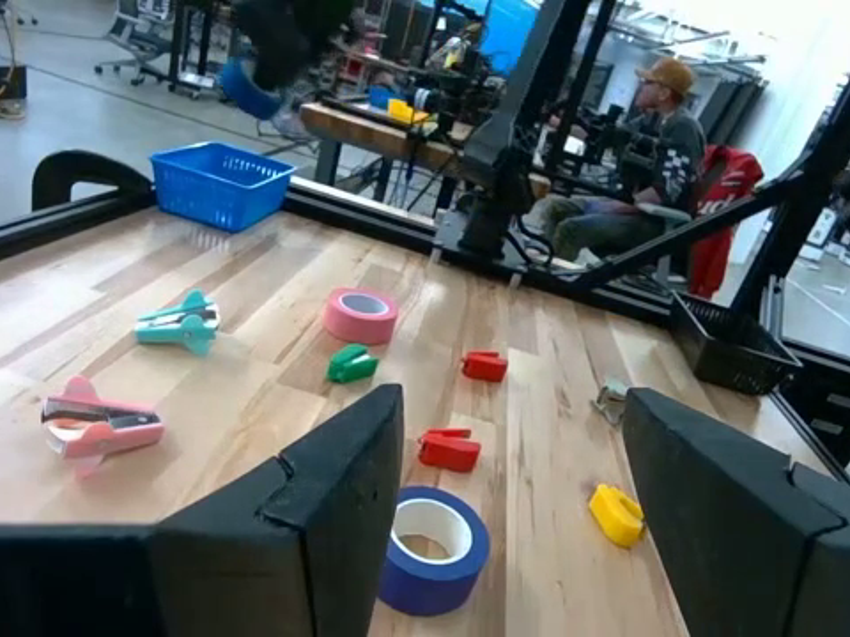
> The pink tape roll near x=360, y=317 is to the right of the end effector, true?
No
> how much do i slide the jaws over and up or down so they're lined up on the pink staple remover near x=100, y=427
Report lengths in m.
0.208 m to the left and 0.100 m down, then it's aligned.
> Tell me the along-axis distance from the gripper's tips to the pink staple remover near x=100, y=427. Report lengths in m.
0.169 m along the approach axis.
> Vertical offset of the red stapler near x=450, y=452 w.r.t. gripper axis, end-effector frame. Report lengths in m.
Go 0.157 m down.
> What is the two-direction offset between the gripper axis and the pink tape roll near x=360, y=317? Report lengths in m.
To line the gripper up with the pink tape roll near x=360, y=317 in its own frame, it should move 0.105 m to the left and 0.109 m down.
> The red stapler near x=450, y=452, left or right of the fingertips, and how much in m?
0.023 m to the left, more or less.
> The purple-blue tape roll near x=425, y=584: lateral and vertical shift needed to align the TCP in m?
Go 0.031 m to the left and 0.155 m down.
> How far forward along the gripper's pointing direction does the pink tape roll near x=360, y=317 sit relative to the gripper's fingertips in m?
0.372 m or so.
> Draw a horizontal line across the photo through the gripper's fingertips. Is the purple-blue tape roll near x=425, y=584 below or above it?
The purple-blue tape roll near x=425, y=584 appears below the gripper's fingertips in the photo.
